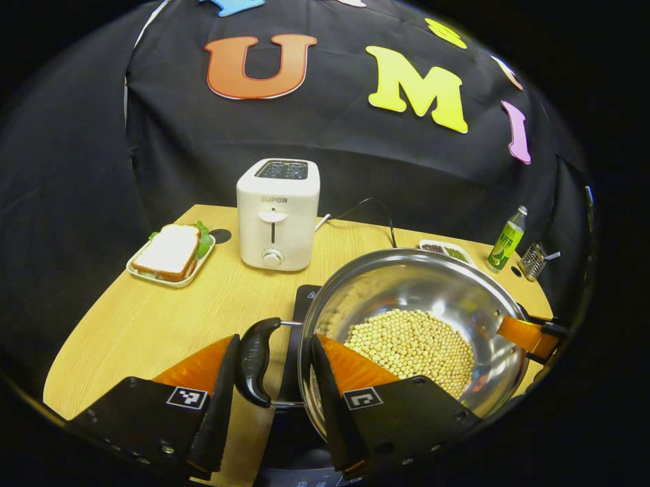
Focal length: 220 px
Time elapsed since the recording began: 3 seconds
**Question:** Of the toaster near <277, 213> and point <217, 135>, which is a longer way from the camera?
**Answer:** point <217, 135>

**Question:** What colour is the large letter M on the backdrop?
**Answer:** Yellow

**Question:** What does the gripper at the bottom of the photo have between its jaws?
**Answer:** It has the black side handle and rim of a metal pan between its jaws.

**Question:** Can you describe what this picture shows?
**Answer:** A gripper works at a wooden table set with kitchen items and food, in front of a black cloth backdrop decorated with colourful letters.

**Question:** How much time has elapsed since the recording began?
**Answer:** 3 seconds

